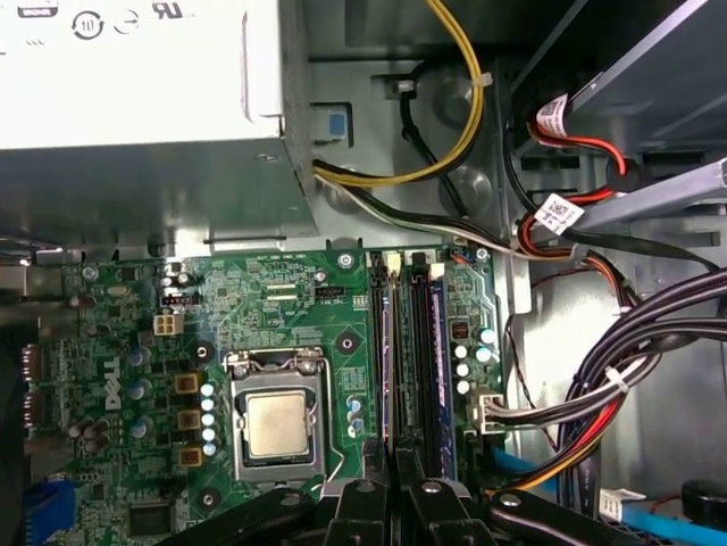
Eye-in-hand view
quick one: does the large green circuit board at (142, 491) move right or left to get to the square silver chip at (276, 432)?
right
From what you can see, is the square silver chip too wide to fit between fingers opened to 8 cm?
nope
